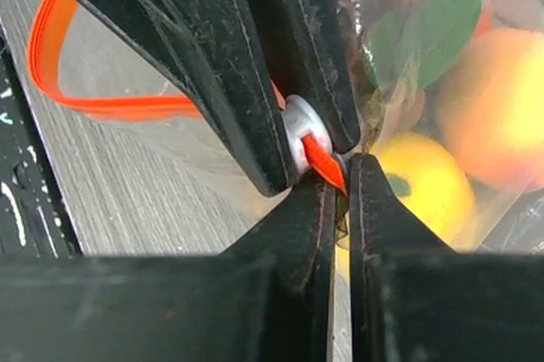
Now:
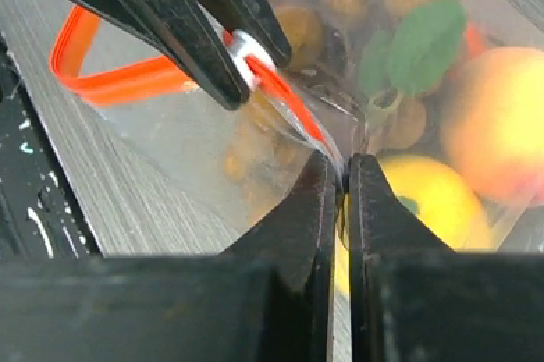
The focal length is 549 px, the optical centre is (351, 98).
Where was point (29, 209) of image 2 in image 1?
[3, 184]
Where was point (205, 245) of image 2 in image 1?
[189, 240]
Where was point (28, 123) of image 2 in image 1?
[10, 92]
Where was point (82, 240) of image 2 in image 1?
[57, 222]
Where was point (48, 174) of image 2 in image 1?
[26, 148]
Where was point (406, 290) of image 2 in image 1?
on the gripper
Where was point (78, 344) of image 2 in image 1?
on the gripper
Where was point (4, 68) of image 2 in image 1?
out of view
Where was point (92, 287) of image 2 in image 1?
on the gripper
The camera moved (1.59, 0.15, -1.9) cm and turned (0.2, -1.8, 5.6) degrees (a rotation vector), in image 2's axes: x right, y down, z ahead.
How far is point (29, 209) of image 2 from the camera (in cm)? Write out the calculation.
In image 1: (3, 184)
Lens distortion: small
Corrected for the turn = (3, 184) rotated by (-0.2, 1.8, -5.6) degrees = (36, 216)
Shift in x = 36 − 29 = 7 px, too small to triangulate
Depth by eye ≈ 40.3 cm
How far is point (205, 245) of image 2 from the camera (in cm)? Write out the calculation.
In image 1: (189, 240)
Lens distortion: small
Corrected for the turn = (189, 240) rotated by (-0.2, 1.8, -5.6) degrees = (222, 255)
Shift in x = 222 − 205 = 17 px
Pixels from centre = 222 − 351 = -129 px
Depth = (focal length × move right − pixels from centre × move ahead) / shift = (549 × 1.59 − (-129) × (-1.9)) / 17 = (872.91 − 245.1) / 17 = 627.81 / 17 = 36.9 cm
